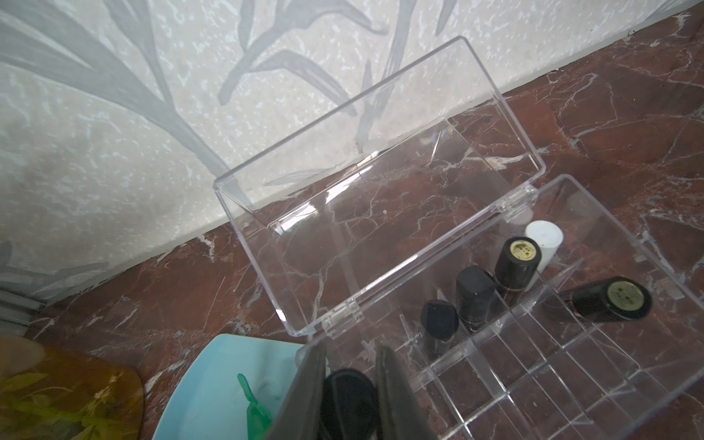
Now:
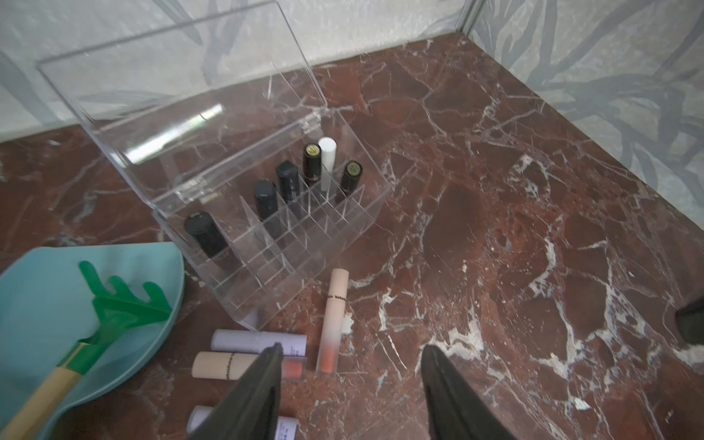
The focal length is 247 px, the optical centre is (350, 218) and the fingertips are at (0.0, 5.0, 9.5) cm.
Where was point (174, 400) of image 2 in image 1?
out of view
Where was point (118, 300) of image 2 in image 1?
[264, 413]
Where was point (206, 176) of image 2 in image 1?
[359, 298]
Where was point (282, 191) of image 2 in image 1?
[463, 313]
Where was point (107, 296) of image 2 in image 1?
[257, 406]
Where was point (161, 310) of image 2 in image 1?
out of view
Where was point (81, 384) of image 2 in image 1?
out of view
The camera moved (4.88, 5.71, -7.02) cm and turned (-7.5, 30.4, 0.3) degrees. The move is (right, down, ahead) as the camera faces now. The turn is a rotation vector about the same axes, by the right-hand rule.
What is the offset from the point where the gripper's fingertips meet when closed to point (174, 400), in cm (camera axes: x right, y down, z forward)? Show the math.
In image 1: out of view, so can't triangulate
Depth by eye ≈ 20.3 cm
Right of the camera ≈ -14.5 cm
Down from the camera ≈ 14.1 cm
From the fingertips = (right, down, depth) - fingertips = (-14.5, 14.1, 20.3) - (0.0, 5.0, 9.5) = (-14.5, 9.1, 10.8) cm
Between the fingers? no
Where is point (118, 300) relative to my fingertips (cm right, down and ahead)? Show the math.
In image 1: (264, 413)
Lens distortion: small
With the camera's turn undone = (264, 413) rotated by (7.5, -30.4, -0.3) degrees = (87, 432)
Disparity in y = 432 - 300 = 132 px
Pixels from centre = 432 - 218 = 214 px
Depth = (focal length * move down - pixels from centre * move ahead) / disparity = (247 * 5.71 - 214 * (-7.02)) / 132 = (1410.37 - (-1502.28)) / 132 = 2912.65 / 132 = 22.1 cm
Right of the camera ≈ -20.8 cm
Down from the camera ≈ 6.9 cm
From the fingertips = (right, down, depth) - fingertips = (-20.8, 6.9, 22.1) - (0.0, 5.0, 9.5) = (-20.8, 1.9, 12.6) cm
Between the fingers? no
